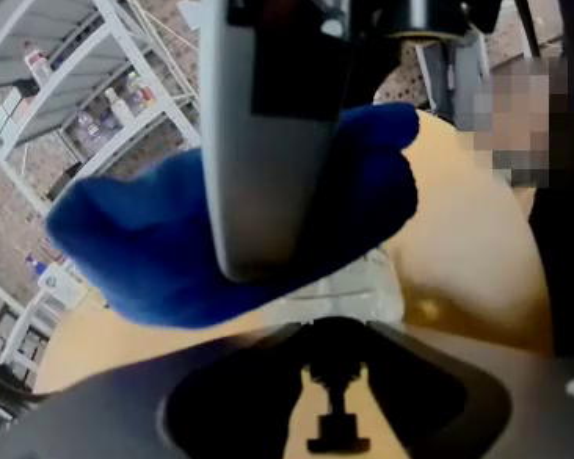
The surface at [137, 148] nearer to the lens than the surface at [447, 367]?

nope

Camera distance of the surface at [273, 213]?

2.9 inches

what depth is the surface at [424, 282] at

5.2 inches

